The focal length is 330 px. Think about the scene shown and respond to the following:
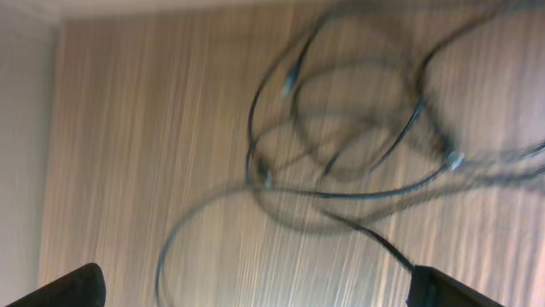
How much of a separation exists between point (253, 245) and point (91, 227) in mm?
260

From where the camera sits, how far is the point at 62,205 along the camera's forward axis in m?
0.479

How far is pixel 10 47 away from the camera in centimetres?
45.3

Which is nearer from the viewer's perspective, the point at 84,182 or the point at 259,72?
the point at 259,72

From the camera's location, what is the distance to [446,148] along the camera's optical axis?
0.283m

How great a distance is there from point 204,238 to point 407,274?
0.219m

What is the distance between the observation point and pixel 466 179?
27.6cm

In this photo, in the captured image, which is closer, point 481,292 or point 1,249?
point 481,292

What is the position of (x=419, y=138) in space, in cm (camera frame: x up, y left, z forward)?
(1.3, -13.0, 29.1)

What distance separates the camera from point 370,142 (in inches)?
12.09

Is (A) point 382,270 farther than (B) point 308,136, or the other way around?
(B) point 308,136

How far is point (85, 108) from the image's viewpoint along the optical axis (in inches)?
18.29

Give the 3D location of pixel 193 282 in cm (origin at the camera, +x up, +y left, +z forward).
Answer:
(-15.5, 9.5, 38.1)

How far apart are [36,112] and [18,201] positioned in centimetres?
14.1

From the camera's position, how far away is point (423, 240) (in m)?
0.287

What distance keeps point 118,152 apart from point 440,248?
397 millimetres

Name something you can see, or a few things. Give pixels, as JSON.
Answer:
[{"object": "cables", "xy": [452, 162]}]

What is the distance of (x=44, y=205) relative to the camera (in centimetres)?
49.6
